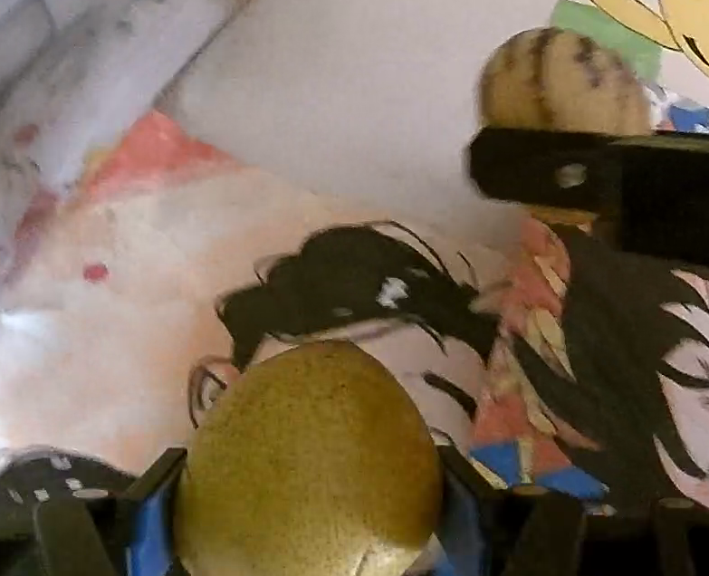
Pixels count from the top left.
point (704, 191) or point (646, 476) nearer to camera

Point (704, 191)

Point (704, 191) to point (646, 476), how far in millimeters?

About 113 mm

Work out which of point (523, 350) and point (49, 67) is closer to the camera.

Point (49, 67)

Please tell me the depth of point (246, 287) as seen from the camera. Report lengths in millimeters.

About 197 mm

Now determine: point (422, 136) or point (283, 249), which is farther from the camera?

Point (422, 136)

